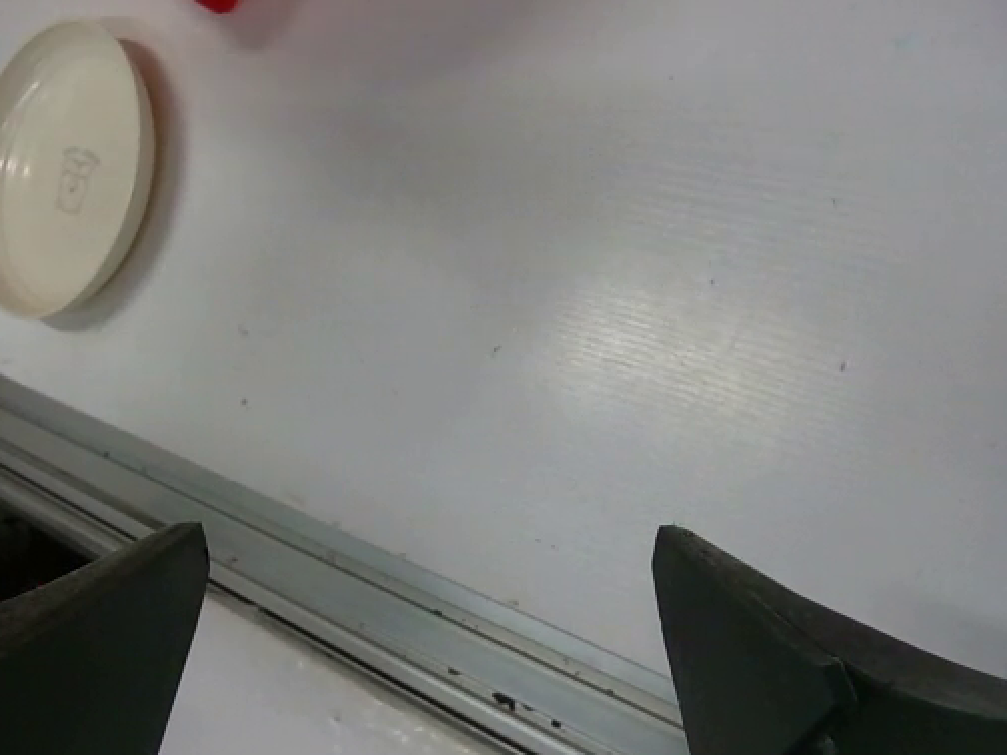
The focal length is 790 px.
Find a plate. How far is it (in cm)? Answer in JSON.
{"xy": [63, 149], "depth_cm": 54.3}
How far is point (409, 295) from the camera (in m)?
0.39
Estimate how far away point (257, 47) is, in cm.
45.0
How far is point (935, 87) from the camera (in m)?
0.27
